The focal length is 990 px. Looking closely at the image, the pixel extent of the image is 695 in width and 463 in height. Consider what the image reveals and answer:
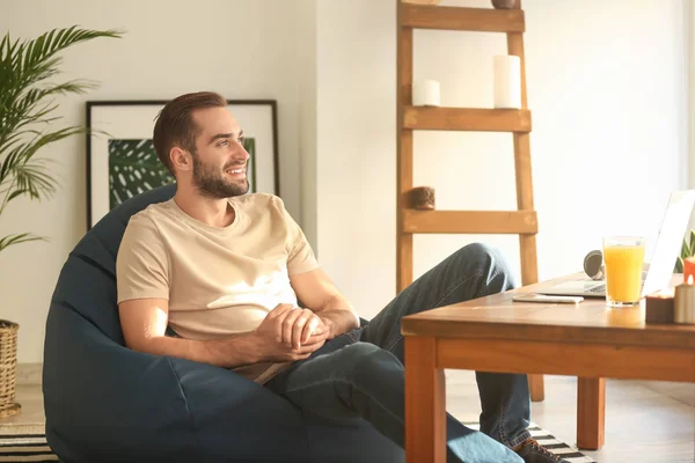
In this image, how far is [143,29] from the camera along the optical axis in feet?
13.9

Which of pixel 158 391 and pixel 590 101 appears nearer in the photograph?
pixel 158 391

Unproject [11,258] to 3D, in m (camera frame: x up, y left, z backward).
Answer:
(-0.12, 1.42, -4.19)

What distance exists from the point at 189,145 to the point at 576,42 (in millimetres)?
2293

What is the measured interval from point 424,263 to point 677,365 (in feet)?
8.75

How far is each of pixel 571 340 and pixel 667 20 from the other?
313cm

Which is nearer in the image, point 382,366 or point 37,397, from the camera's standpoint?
point 382,366

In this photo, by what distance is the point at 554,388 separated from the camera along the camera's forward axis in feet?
13.0

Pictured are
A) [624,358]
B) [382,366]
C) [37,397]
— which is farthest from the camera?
[37,397]

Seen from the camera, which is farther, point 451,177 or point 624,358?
point 451,177

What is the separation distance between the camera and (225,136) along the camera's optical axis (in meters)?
2.45

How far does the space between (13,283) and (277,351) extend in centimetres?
242

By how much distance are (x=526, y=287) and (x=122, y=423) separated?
93 centimetres

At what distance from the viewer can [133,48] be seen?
423 cm

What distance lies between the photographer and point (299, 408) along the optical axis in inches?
84.0

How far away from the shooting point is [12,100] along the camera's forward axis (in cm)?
358

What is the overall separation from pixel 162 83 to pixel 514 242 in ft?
5.40

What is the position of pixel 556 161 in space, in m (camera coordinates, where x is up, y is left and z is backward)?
(0.30, -0.89, -4.21)

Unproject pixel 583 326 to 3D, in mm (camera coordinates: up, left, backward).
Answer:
(-143, -353, -1483)

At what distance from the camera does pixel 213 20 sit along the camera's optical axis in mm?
4258

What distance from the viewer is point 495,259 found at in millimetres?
2318

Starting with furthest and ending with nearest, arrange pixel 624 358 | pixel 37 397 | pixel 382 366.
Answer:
pixel 37 397
pixel 382 366
pixel 624 358

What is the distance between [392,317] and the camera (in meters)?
2.41
